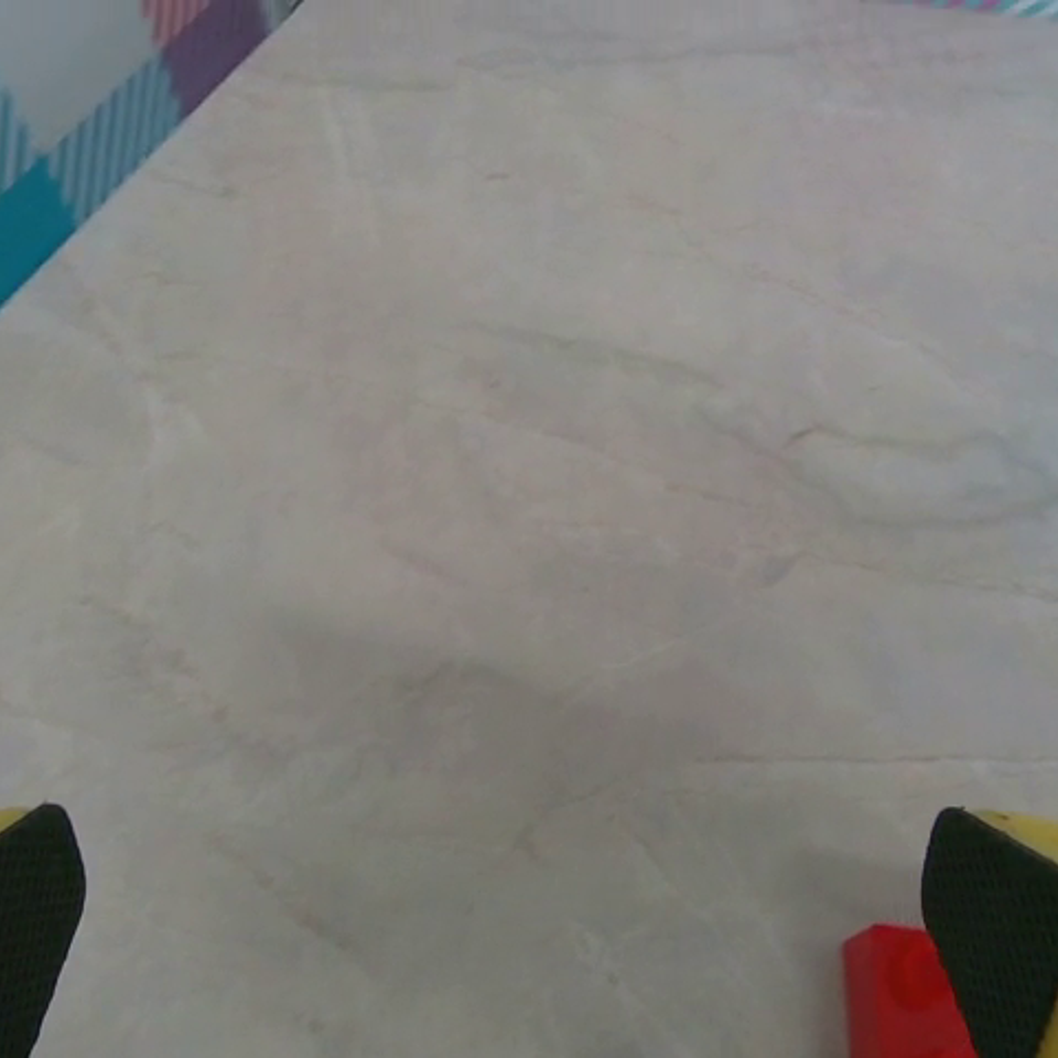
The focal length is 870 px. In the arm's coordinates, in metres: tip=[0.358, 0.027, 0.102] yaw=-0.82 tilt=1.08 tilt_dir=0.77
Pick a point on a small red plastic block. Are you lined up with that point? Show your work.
Small red plastic block: at (907, 992)
Spot straight below the gripper: (519, 984)
Gap right in the image ≈ 0.062 m
Gap up in the image ≈ -0.005 m
Image right, in the arm's axes = (cos(yaw), sin(yaw)) = (cos(-0.82), sin(-0.82)) = (0.682, -0.731)
Image up, in the arm's axes = (-sin(yaw), cos(yaw)) = (0.731, 0.682)
Move = gap right × image right + gap up × image up = 0.062 × (0.682, -0.731) + (-0.005) × (0.731, 0.682) = (0.039, -0.049) m
Goal = tip + move = (0.358, 0.027) + (0.039, -0.049) = (0.397, -0.022) m
Length of the move = √(0.039² + (-0.049)²) = 0.063 m
Lined up (within 0.02 m)? 0.063 ≥ 0.02, so no
